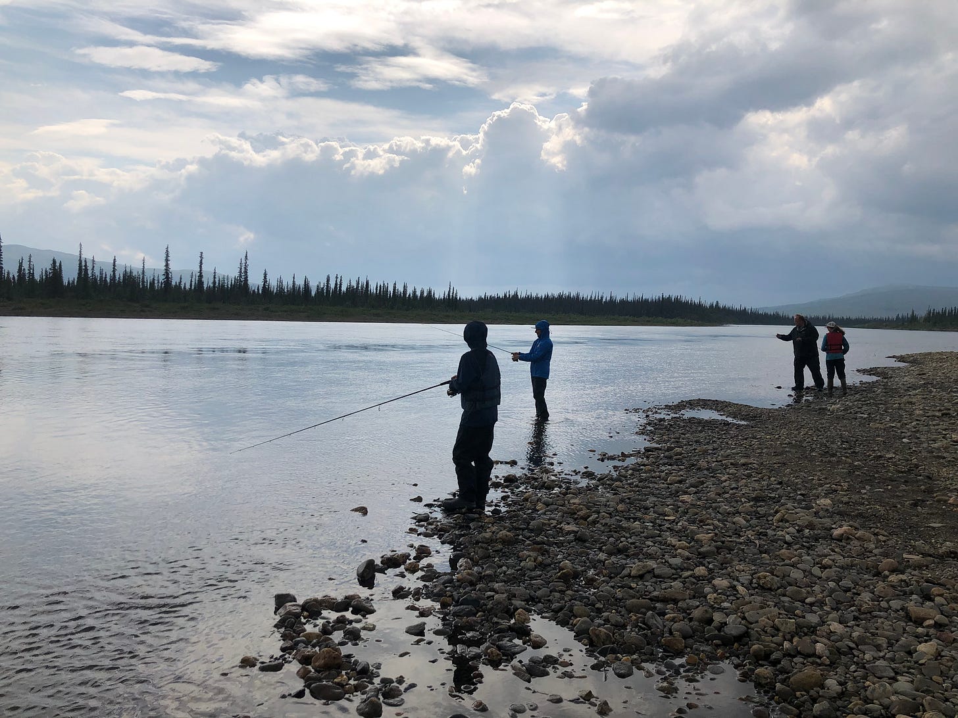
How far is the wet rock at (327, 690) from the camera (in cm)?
498.0
